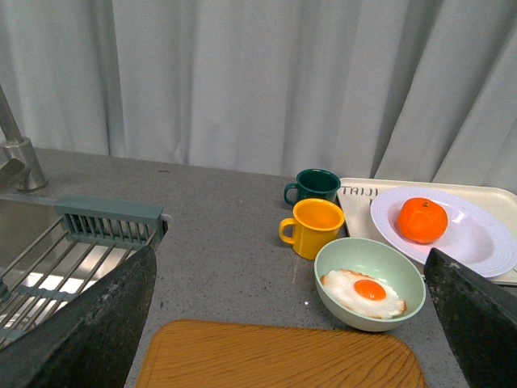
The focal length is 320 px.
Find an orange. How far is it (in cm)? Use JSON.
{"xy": [422, 221], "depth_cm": 50.8}
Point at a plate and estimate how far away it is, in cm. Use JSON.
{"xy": [477, 240], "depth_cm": 54.5}
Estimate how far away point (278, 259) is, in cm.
48.8
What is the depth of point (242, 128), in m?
0.651
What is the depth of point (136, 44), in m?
0.575
